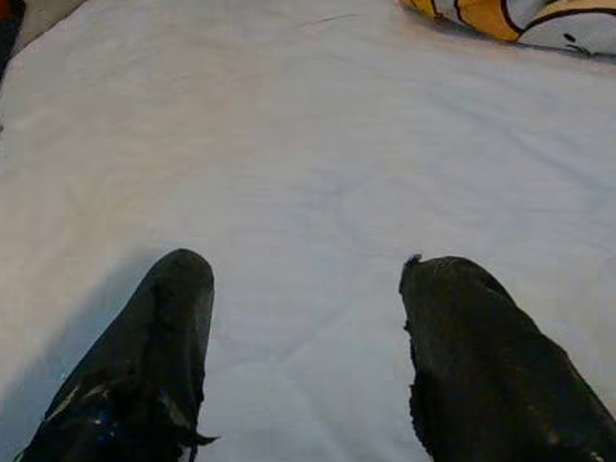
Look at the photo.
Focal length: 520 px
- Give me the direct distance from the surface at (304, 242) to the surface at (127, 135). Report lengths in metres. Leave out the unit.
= 0.286
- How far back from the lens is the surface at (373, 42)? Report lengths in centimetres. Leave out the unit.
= 60.1
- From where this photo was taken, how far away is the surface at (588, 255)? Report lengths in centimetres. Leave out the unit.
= 31.5
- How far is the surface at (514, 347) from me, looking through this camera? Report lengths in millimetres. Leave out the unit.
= 71
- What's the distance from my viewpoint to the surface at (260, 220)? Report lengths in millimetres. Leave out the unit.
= 395
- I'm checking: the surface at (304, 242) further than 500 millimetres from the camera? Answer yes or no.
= No.
